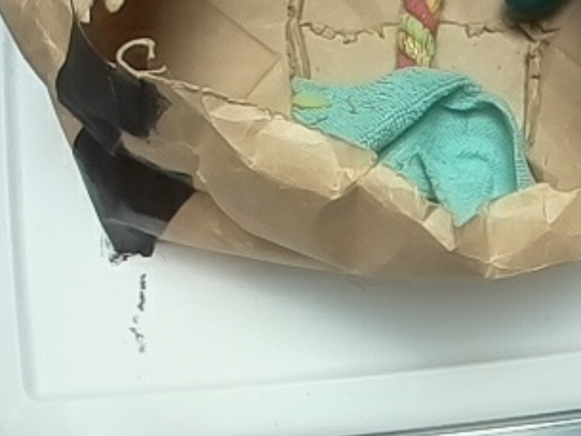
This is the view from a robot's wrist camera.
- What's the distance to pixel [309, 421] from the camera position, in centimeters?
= 27.5
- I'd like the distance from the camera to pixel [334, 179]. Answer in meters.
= 0.179
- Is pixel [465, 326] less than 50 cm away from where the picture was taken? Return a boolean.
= true
